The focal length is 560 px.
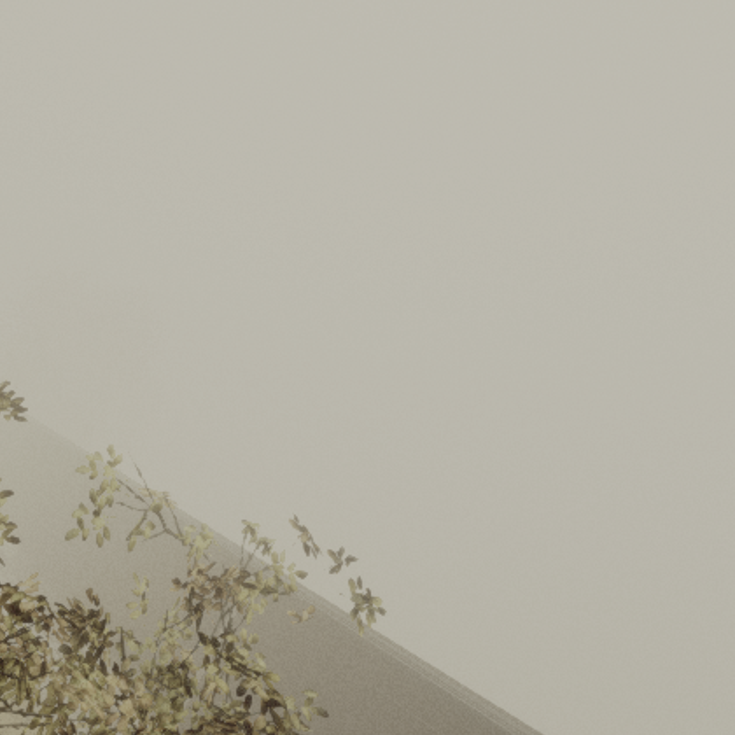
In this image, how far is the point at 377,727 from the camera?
34.4 ft

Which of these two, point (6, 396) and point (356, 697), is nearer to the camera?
point (6, 396)

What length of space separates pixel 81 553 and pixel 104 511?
54.4 inches

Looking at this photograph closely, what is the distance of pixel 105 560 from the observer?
1659 centimetres

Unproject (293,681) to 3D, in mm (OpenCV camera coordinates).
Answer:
(-1576, 6109, 11632)

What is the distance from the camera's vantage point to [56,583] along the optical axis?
56.1ft

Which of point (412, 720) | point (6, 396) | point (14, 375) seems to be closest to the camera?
point (6, 396)

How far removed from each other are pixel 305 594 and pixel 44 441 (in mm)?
16334

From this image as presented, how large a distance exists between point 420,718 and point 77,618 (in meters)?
7.71

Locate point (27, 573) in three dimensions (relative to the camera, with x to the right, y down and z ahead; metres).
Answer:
(-12.08, 7.20, 19.14)

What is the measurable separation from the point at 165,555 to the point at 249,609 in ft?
38.7

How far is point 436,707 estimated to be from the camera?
10.2 meters

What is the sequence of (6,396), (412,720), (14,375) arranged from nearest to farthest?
(6,396) → (412,720) → (14,375)

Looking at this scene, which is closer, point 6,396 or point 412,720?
point 6,396

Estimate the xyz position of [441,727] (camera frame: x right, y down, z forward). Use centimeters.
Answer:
(109, 577, 1002)

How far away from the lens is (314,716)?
1108 cm
